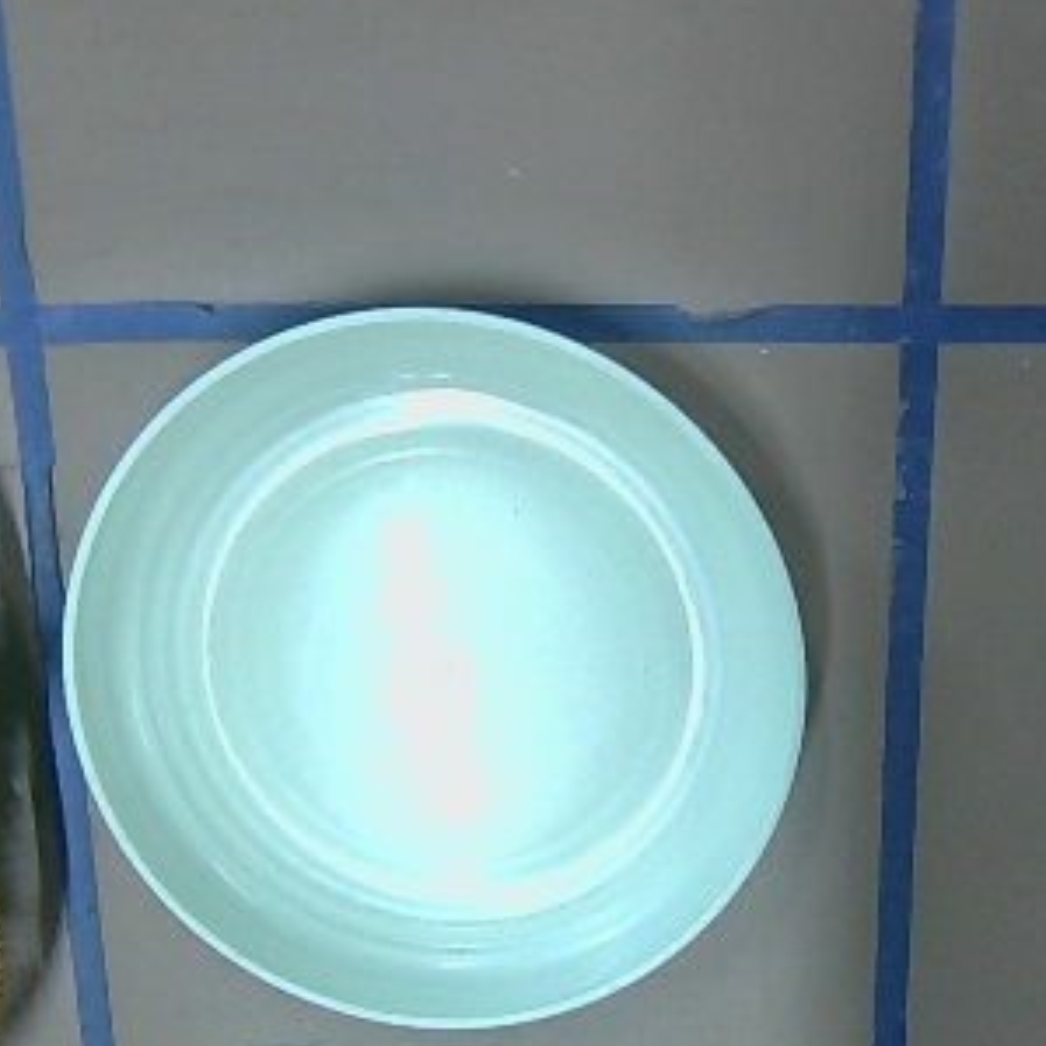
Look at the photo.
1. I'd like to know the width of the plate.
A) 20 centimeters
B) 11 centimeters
A
